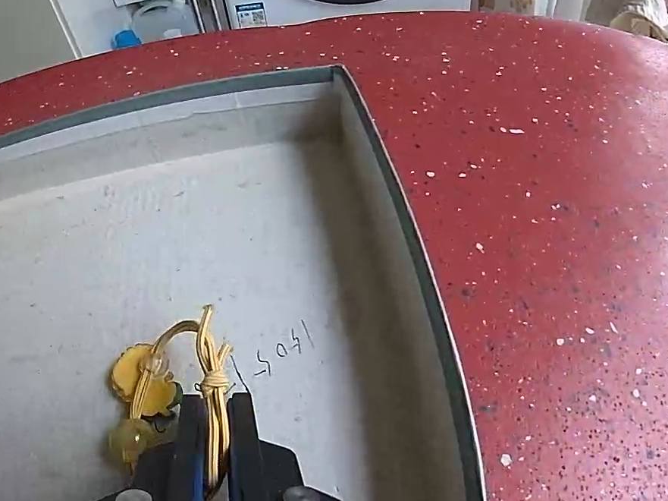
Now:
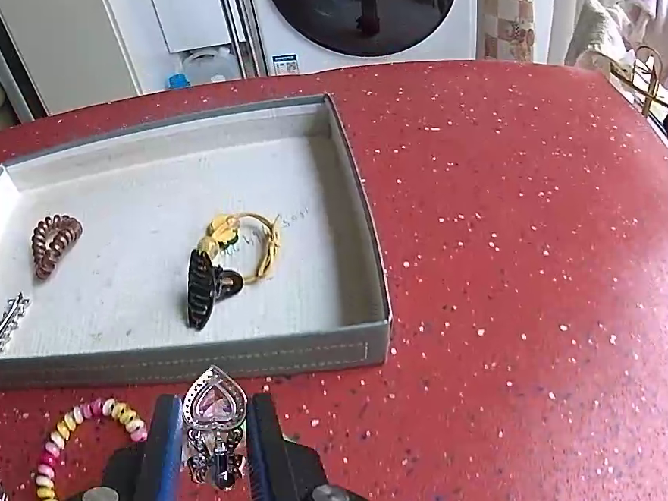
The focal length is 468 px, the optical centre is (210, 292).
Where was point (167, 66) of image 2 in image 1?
[113, 22]
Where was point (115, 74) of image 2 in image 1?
[49, 36]
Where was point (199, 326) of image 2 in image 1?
out of view
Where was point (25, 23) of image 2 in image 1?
out of view
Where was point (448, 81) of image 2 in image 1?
[510, 47]
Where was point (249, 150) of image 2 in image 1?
[192, 173]
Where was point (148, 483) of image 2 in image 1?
on the gripper
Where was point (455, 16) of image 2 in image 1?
out of view
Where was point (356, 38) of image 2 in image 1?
out of view
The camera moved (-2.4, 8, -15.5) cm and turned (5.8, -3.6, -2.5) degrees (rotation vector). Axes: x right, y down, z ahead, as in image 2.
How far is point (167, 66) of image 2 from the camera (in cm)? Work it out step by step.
Same point in image 1: (113, 22)
Lens distortion: too large to triangulate
Estimated depth ≈ 120.9 cm
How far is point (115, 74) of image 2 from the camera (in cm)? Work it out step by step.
Same point in image 1: (49, 36)
Lens distortion: too large to triangulate
Estimated depth ≈ 97.2 cm
